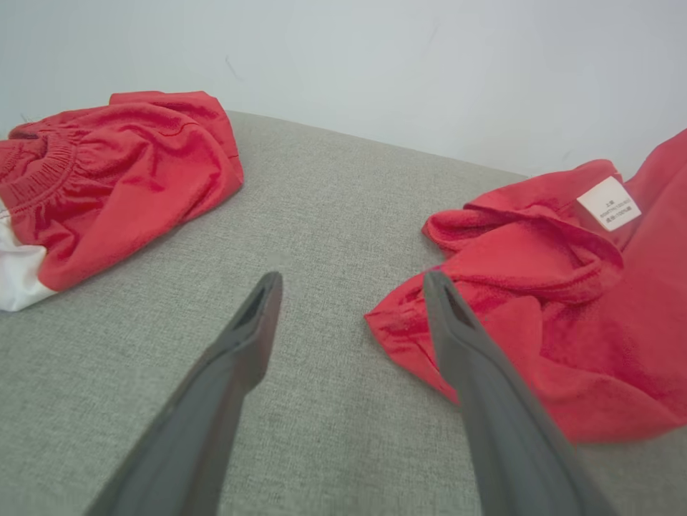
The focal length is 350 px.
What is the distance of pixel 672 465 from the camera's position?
0.527 feet

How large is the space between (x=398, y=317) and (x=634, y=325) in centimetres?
12.6

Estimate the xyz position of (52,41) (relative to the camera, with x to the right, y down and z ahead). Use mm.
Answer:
(-516, -385, 607)

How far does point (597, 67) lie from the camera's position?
0.502 metres

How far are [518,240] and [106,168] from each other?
0.278 m

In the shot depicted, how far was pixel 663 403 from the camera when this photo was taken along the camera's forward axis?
0.155m

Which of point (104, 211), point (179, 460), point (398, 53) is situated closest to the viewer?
point (179, 460)

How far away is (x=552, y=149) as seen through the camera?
573 millimetres

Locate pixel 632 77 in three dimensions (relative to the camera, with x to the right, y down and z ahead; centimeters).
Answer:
(42.8, -26.8, 50.0)

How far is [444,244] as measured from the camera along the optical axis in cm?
24.1

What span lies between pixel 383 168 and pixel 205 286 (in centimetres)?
22.6

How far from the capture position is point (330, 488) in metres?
0.143

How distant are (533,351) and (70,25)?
83.3 centimetres

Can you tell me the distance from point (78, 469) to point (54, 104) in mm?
801

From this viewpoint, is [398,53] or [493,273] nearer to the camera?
[493,273]

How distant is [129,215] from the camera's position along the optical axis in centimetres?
22.1

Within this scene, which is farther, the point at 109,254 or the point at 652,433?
the point at 109,254

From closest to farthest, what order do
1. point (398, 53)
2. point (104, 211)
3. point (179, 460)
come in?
point (179, 460), point (104, 211), point (398, 53)

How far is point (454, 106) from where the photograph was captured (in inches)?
22.24

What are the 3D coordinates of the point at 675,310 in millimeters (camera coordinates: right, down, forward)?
(172, 27, 170)

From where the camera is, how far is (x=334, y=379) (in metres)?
0.174

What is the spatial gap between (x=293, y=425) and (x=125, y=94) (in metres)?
0.337

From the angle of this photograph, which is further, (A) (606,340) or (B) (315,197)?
(B) (315,197)
